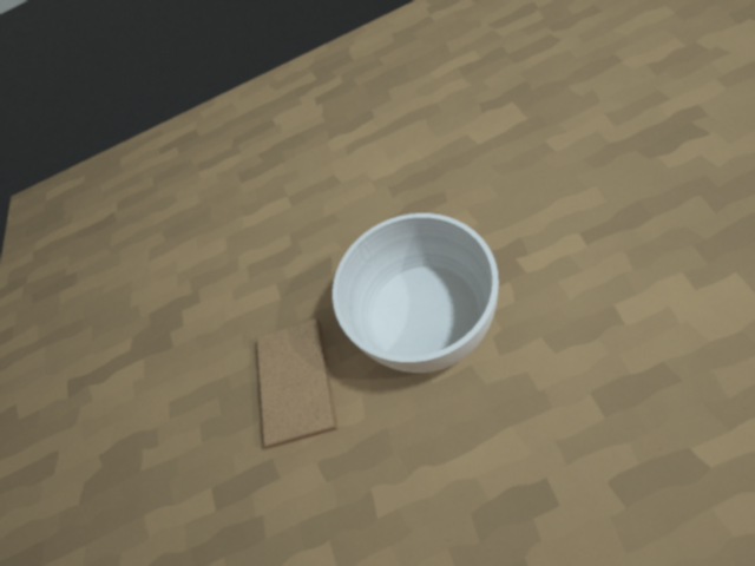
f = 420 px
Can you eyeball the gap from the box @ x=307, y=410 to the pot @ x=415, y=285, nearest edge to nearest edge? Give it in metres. 0.031
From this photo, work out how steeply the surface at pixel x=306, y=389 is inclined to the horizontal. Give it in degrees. 0
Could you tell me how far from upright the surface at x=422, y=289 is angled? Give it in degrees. 90
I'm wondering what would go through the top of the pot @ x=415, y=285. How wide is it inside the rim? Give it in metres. 0.098
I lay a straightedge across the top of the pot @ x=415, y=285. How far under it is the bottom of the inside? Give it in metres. 0.050
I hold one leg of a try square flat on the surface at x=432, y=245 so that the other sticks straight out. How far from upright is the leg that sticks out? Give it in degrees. 77
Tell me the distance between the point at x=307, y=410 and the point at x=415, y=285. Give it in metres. 0.119
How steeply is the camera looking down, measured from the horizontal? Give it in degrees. 59
